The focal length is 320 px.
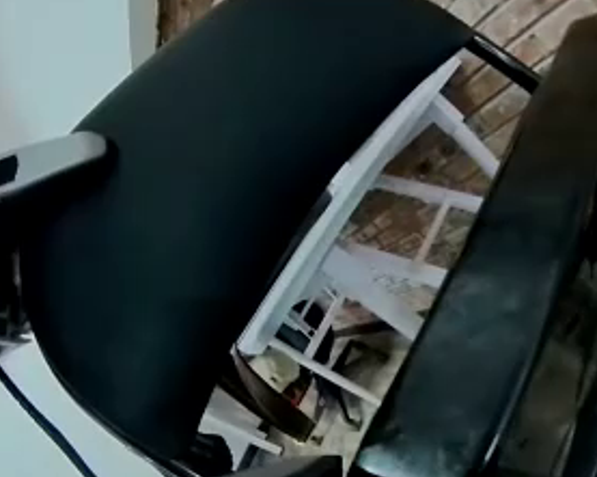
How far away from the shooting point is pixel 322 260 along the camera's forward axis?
0.327m

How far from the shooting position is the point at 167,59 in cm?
24.5

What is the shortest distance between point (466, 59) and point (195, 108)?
52.7 cm

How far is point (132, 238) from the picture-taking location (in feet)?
0.644

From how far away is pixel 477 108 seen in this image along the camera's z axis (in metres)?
0.573

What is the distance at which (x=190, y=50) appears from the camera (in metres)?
0.244

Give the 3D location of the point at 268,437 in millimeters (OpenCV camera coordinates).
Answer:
(-291, 1432, 2197)

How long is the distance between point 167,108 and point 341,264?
0.707ft

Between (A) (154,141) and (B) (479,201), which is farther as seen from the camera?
(B) (479,201)

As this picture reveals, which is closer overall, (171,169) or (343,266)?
(171,169)

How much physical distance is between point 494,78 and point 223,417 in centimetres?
248.9

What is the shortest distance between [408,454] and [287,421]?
0.371 metres

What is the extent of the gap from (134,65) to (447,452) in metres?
1.123

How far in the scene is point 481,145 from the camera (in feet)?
1.626

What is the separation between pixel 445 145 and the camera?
2.238 ft

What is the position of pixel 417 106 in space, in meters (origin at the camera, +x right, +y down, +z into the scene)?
(0.158, -0.193, 0.438)

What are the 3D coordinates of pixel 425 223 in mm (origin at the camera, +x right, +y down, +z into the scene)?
(366, -52, 911)

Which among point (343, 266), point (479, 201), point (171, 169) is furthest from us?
point (479, 201)

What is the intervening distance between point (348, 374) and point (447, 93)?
150.0cm

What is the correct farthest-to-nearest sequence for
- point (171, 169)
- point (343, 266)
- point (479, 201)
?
point (479, 201) > point (343, 266) > point (171, 169)

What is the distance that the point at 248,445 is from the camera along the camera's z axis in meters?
2.110

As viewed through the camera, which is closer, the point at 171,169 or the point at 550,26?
the point at 171,169

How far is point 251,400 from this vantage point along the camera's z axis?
0.376 metres
